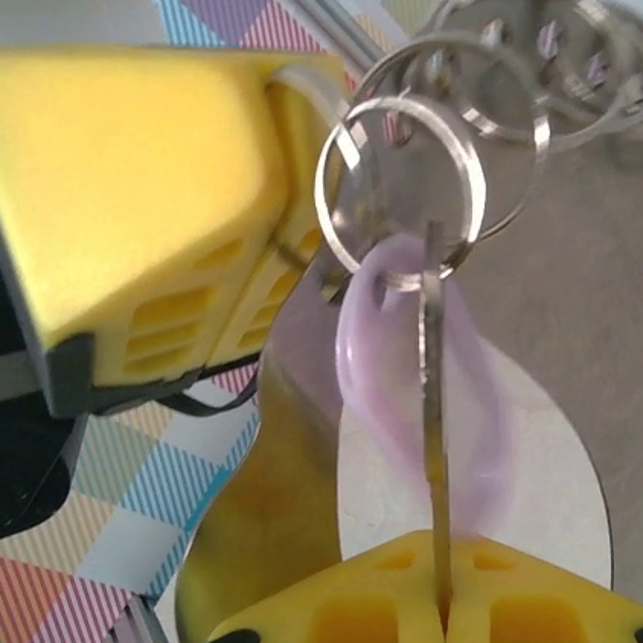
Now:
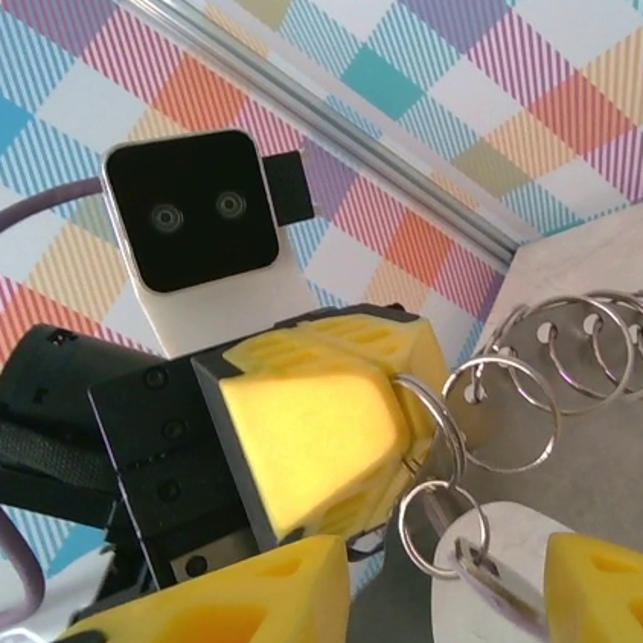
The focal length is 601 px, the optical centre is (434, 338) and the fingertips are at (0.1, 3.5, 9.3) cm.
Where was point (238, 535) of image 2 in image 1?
[19, 358]
